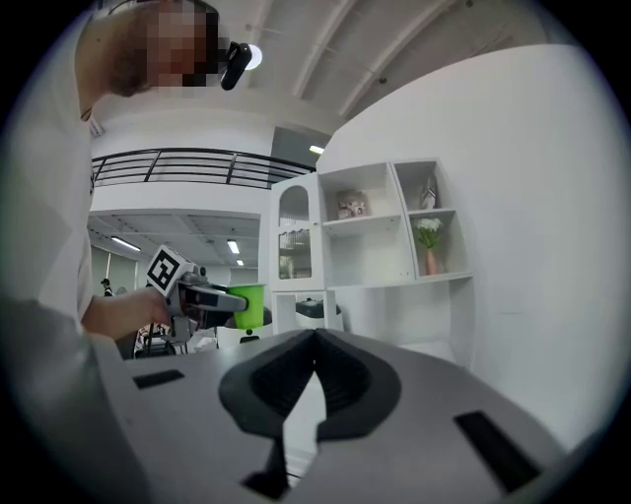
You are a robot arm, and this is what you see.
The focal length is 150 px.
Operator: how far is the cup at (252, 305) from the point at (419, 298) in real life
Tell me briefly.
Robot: About 1.132 metres, straight-line.
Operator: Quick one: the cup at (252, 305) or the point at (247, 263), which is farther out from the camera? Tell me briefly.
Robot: My answer is the point at (247, 263).
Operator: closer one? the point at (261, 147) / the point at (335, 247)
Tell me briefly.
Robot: Closer: the point at (335, 247)
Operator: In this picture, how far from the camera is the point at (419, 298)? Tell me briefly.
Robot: Roughly 0.926 metres.
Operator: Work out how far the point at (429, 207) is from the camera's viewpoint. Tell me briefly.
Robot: Maybe 0.662 metres.
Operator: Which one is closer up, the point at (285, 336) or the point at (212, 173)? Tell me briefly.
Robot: The point at (285, 336) is the nearer one.
